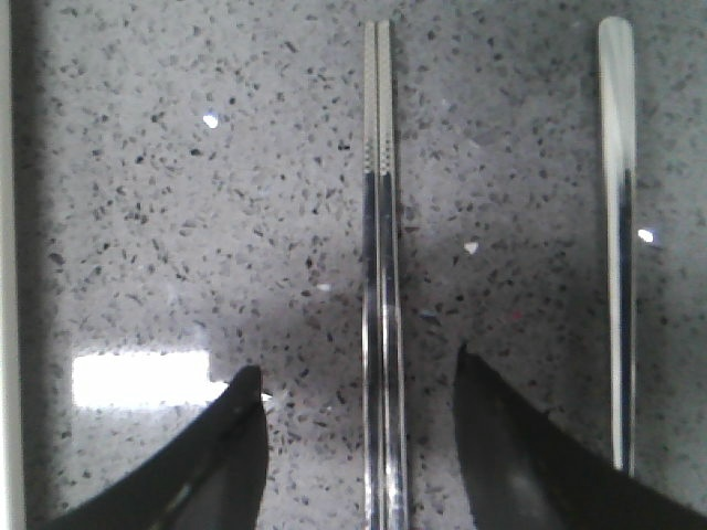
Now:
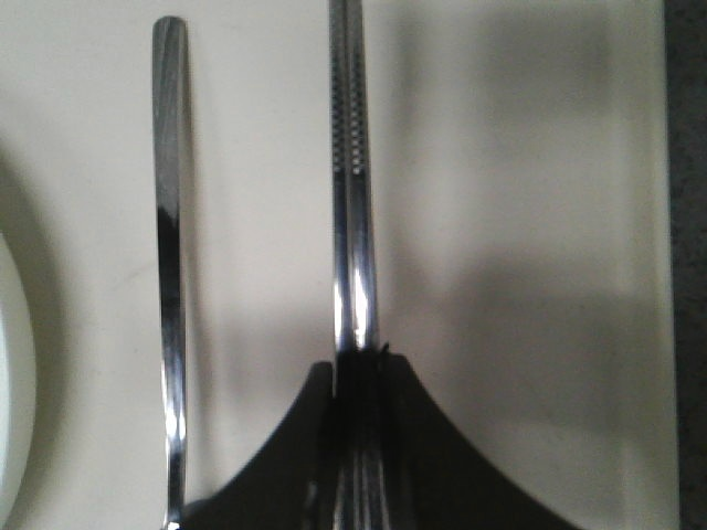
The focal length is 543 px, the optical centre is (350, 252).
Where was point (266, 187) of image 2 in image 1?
out of view
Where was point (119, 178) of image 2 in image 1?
out of view
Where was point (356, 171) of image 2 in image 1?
moved
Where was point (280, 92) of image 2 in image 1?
out of view
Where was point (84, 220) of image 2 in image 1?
out of view
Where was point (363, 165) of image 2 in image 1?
moved
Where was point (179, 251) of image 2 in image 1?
out of view
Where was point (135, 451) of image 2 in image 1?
out of view
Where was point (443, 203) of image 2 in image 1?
out of view
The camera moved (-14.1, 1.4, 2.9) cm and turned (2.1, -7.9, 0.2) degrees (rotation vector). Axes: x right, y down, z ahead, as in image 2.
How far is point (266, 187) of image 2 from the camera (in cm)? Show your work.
In image 1: out of view, so can't triangulate
Depth ≈ 15.2 cm
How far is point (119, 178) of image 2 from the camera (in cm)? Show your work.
In image 1: out of view, so can't triangulate
Depth ≈ 16.0 cm
